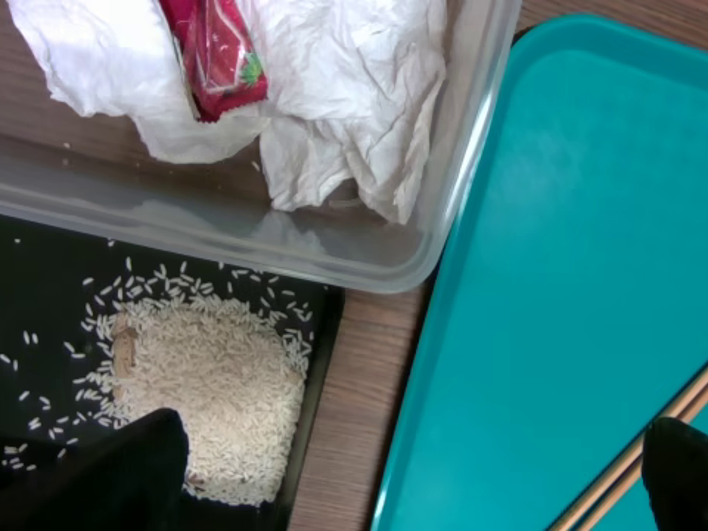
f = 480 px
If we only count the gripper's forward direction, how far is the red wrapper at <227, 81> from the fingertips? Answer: 16.3 cm from the fingertips.
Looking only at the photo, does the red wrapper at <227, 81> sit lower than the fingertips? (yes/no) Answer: No.
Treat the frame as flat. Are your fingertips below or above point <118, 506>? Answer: In the frame, the fingertips are above point <118, 506>.
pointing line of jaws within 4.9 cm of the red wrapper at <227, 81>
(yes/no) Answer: no
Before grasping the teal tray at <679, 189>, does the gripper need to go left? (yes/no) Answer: no
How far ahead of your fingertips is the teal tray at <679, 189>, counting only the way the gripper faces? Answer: 20.9 cm.
